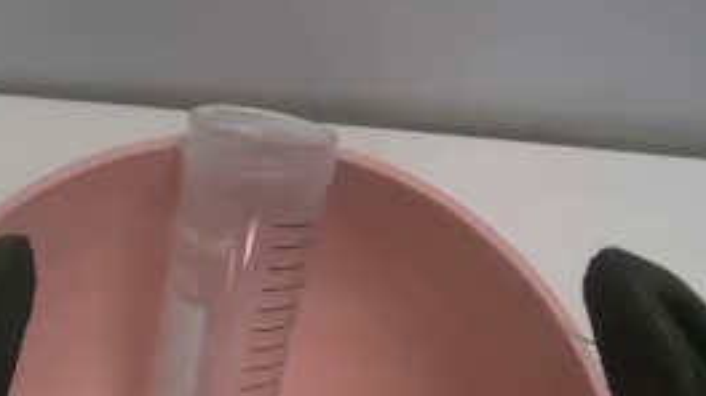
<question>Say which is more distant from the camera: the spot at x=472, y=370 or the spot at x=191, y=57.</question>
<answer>spot at x=191, y=57</answer>
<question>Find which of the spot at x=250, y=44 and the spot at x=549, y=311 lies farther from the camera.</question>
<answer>spot at x=250, y=44</answer>
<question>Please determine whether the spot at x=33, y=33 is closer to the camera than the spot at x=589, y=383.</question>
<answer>no</answer>
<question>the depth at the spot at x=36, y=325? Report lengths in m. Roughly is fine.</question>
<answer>0.19</answer>
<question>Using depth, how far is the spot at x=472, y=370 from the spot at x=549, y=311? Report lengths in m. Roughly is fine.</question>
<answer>0.03</answer>
